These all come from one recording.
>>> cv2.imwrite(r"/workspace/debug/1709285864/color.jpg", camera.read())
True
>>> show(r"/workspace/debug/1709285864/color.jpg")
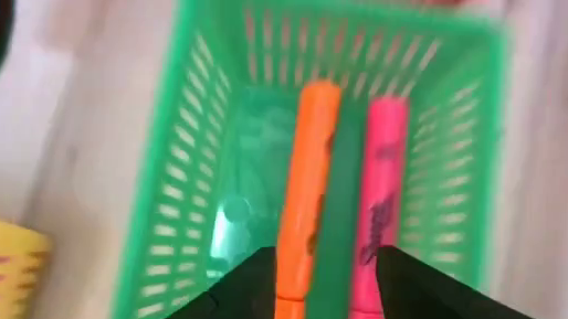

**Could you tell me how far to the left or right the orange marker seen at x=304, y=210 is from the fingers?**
7 mm left

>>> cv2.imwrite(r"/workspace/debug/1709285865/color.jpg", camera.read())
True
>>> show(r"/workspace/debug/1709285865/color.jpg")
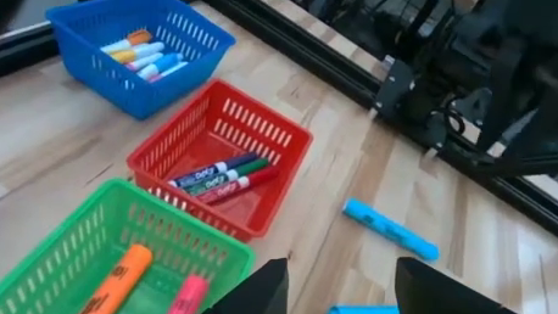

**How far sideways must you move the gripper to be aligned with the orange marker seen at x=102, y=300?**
143 mm left

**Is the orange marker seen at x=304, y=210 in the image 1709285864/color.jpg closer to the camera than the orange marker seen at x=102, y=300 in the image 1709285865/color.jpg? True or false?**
true

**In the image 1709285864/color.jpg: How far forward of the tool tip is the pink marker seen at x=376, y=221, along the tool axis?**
42 mm

